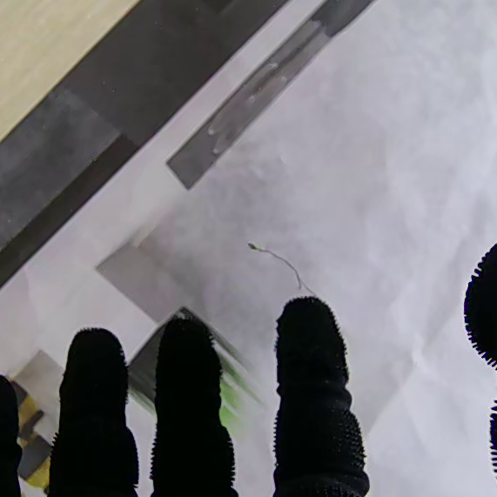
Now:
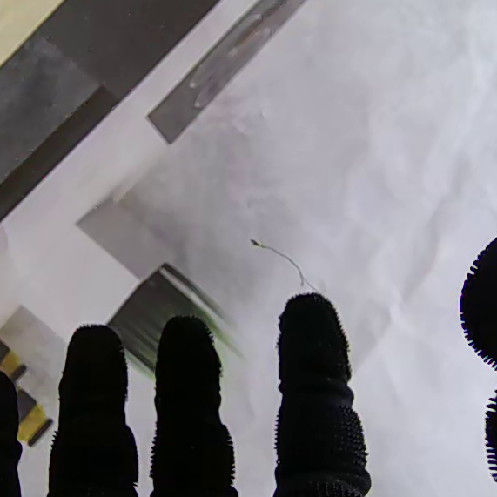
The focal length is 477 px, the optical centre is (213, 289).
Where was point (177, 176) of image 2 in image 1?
[195, 220]
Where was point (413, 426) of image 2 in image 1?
[438, 475]
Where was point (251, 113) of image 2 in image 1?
[269, 158]
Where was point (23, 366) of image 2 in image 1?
[41, 412]
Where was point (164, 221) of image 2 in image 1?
[182, 265]
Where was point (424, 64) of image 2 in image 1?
[440, 108]
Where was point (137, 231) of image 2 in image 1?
[156, 275]
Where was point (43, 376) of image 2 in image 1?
hidden
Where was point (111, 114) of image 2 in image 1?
[132, 161]
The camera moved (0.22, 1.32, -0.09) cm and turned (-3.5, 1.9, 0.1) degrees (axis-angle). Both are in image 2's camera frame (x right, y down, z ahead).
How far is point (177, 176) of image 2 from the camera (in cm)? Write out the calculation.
In image 1: (195, 220)
Lens distortion: small
With the camera's turn undone = (195, 220) rotated by (3.5, -1.9, -0.1) degrees = (179, 190)
Parallax in y = 190 − 176 = 14 px
Pixels from centre = 190 − 289 = -99 px
Depth = (focal length × move down − pixels from centre × move ahead) ÷ parallax = (477 × 1.32 − (-99) × (-0.09)) ÷ 14 = (629.64 − 8.91) ÷ 14 = 620.73 ÷ 14 = 44.3 cm
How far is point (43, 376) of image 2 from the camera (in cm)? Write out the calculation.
In image 1: hidden, so can't triangulate
Estimated depth ≈ 40.6 cm
